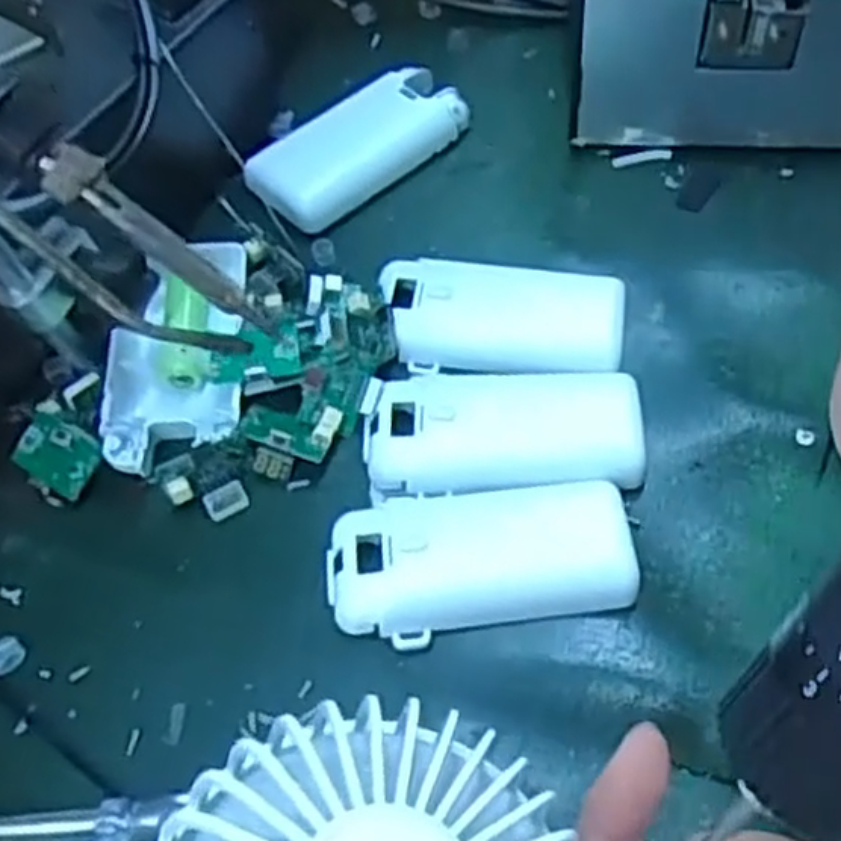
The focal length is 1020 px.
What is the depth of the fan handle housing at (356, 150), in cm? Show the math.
Edges: (267, 206), (451, 87)
Physical span ≈ 9.0 cm
Apparent span = √((451 − 267)² + (206 − 87)²) = 219 px
Depth = focal length × physical span / apparent span = 1020 × 9.0 / 219 = 41.9 cm
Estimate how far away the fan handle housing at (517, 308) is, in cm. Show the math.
Edges: (387, 303), (624, 328)
Physical span ≈ 8.8 cm
Apparent span = √((624 − 387)² + (328 − 303)²) = 238 px
Depth = focal length × physical span / apparent span = 1020 × 8.8 / 238 = 37.7 cm
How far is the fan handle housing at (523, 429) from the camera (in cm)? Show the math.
Edges: (363, 438), (643, 426)
Physical span ≈ 9.6 cm
Apparent span = √((643 − 363)² + (438 − 426)²) = 280 px
Depth = focal length × physical span / apparent span = 1020 × 9.6 / 280 = 35.0 cm
